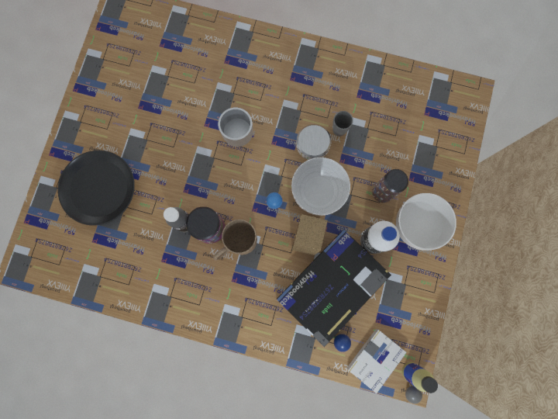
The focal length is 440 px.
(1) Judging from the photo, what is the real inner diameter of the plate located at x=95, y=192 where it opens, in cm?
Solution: 18.2
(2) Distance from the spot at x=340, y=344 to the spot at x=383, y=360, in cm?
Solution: 10.5
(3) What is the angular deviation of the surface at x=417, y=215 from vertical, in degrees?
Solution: 90
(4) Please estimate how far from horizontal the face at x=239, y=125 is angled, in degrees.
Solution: 0
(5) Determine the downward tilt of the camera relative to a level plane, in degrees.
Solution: 81
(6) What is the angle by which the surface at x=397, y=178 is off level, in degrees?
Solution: 0
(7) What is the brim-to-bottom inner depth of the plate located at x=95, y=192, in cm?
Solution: 1.4
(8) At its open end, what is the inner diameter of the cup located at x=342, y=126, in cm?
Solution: 4.2
